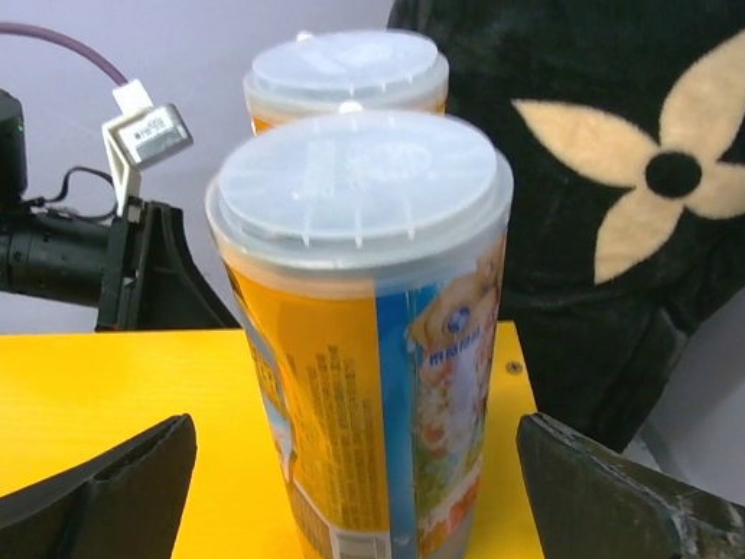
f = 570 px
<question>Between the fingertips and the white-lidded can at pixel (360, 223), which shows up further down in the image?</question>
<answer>The fingertips</answer>
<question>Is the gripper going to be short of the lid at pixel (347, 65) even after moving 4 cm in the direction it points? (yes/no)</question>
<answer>Yes</answer>
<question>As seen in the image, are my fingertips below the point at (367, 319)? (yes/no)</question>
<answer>Yes</answer>
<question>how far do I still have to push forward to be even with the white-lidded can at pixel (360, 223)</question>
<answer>0.006 m</answer>
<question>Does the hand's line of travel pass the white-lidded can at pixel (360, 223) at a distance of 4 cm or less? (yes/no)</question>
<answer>No</answer>
